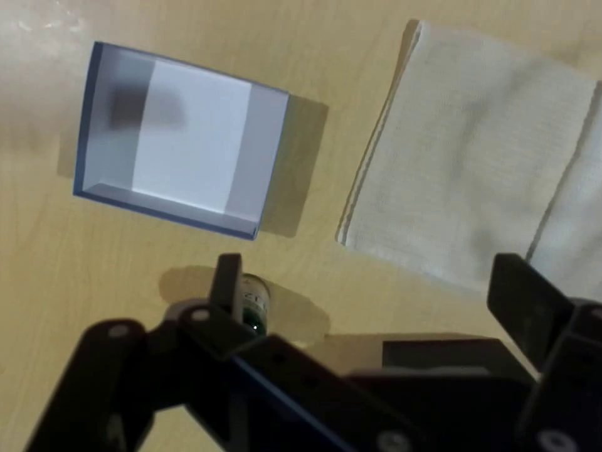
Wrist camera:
The z-distance from the camera to the surface at (x=219, y=95) is 16.0 inches.
The z-distance from the camera to the surface at (x=253, y=92) is 16.1 inches.
The z-distance from the camera to the surface at (x=296, y=63) is 15.9 inches.
